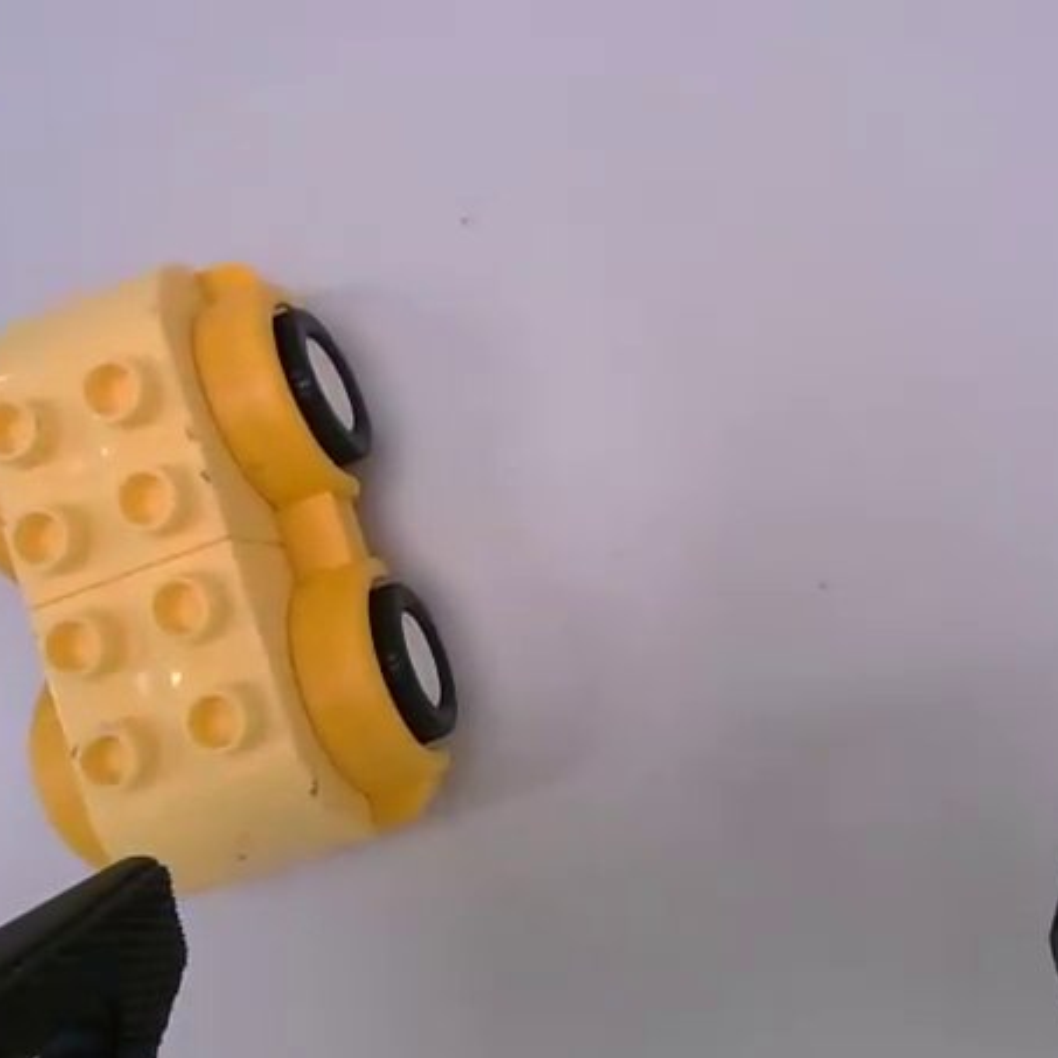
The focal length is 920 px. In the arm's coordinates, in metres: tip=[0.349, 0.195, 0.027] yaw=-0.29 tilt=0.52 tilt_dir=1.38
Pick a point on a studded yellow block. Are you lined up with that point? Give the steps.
Studded yellow block: at (134, 465)
Going straight down, the gripper lands at: (637, 797)
Offset right in the image ≈ -0.068 m
Offset up in the image ≈ 0.052 m
Image right, in the arm's axes = (cos(yaw), sin(yaw)) = (cos(-0.29), sin(-0.29)) = (0.958, -0.286)
Image up, in the arm's axes = (-sin(yaw), cos(yaw)) = (0.286, 0.958)
Move = offset right × image right + offset up × image up = -0.068 × (0.958, -0.286) + 0.052 × (0.286, 0.958) = (-0.050, 0.069) m
Target = tip + move = (0.349, 0.195) + (-0.050, 0.069) = (0.299, 0.264) m
Length of the move = √((-0.050)² + 0.069²) = 0.085 m
Lined up (within 0.02 m)? 0.085 ≥ 0.02, so no
